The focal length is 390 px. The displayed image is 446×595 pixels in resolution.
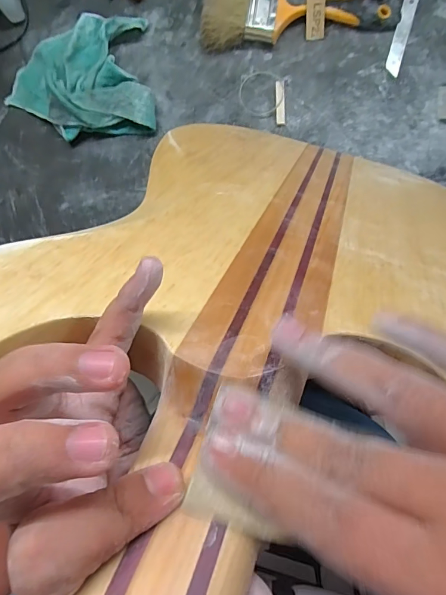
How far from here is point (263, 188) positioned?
12.55 inches

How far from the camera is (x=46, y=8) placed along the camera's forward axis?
0.483 metres

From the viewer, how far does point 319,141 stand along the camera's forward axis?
481mm

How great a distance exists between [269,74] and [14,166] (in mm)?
339

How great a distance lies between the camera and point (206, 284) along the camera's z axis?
0.666 ft

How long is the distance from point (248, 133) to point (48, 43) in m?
0.271

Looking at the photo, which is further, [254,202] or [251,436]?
[254,202]

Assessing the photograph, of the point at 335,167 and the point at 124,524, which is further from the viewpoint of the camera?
the point at 335,167

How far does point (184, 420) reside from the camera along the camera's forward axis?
15.3 cm

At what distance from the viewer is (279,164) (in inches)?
14.83

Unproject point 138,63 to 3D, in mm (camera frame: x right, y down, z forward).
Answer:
(-105, -293, 483)

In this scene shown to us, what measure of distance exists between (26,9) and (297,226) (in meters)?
0.476

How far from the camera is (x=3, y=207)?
0.494 meters

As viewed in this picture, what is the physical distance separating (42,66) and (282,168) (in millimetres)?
330

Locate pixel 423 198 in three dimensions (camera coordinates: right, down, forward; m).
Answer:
(0.194, -0.096, 0.368)

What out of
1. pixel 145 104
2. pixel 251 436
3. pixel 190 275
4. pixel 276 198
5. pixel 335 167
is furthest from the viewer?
pixel 145 104

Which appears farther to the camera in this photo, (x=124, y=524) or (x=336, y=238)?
(x=336, y=238)

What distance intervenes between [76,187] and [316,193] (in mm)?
314

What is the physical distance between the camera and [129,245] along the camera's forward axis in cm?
21.7

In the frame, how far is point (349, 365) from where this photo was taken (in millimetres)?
137

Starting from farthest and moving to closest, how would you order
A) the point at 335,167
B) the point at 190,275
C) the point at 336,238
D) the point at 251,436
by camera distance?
the point at 335,167, the point at 336,238, the point at 190,275, the point at 251,436

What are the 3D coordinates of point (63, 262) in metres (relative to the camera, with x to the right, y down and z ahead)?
(-0.079, -0.018, 0.195)

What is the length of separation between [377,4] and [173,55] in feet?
0.827
